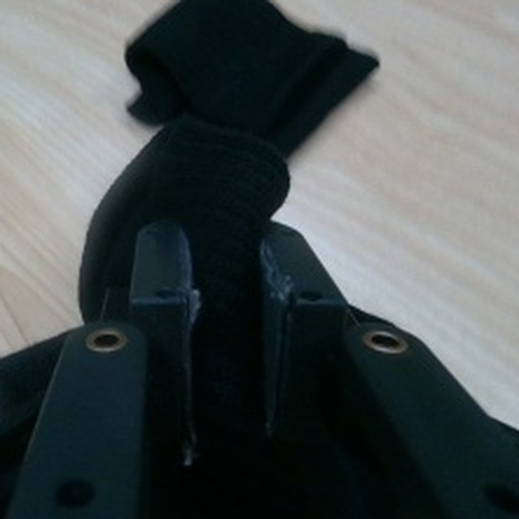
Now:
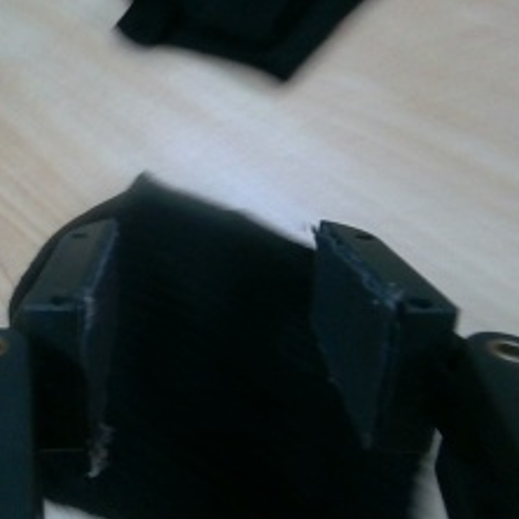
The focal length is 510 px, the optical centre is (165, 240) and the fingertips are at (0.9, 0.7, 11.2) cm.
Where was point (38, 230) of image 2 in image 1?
[53, 295]
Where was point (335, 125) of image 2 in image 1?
[320, 212]
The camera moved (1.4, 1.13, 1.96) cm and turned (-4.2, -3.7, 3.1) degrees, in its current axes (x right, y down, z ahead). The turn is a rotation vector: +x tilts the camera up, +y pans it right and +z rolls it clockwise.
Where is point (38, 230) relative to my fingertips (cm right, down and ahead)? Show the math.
Match in image 1: (53, 295)
Lens distortion: small
With the camera's turn undone = (53, 295) rotated by (4.2, 3.7, -3.1) degrees = (90, 262)
Shift in x = 90 - 38 = 52 px
Pixels from centre = 90 - 165 = -75 px
Depth = (focal length · move right - pixels from centre · move ahead) / shift = (510 · 1.4 - (-75) · 1.96) / 52 = (714 - (-147)) / 52 = 861 / 52 = 16.6 cm
Right of the camera = (x - centre x) · depth / focal length = (38 - 165) · 16.6 / 510 = -4.1 cm
Down from the camera = (y - centre y) · depth / focal length = (230 - 240) · 16.6 / 510 = -0.3 cm
Offset = (right, down, depth) - fingertips = (-4.1, -0.3, 16.6) - (0.9, 0.7, 11.2) = (-5.0, -1.0, 5.4) cm
Is that point where the fingertips would close? no
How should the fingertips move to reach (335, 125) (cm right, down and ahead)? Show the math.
Match in image 1: (320, 212)
Lens distortion: small
With the camera's turn undone = (320, 212) rotated by (4.2, 3.7, -3.1) degrees = (355, 164)
Shift in y = 164 - 125 = 39 px
Pixels from centre = 164 - 240 = -76 px
Depth = (focal length · move down - pixels from centre · move ahead) / shift = (510 · 1.13 - (-76) · 1.96) / 39 = (576.3 - (-148.96)) / 39 = 725.26 / 39 = 18.6 cm
Right of the camera = (x - centre x) · depth / focal length = (335 - 165) · 18.6 / 510 = 6.2 cm
Down from the camera = (y - centre y) · depth / focal length = (125 - 240) · 18.6 / 510 = -4.2 cm
Offset = (right, down, depth) - fingertips = (6.2, -4.2, 18.6) - (0.9, 0.7, 11.2) = (5.3, -4.9, 7.4) cm
Is that point where the fingertips would close? no
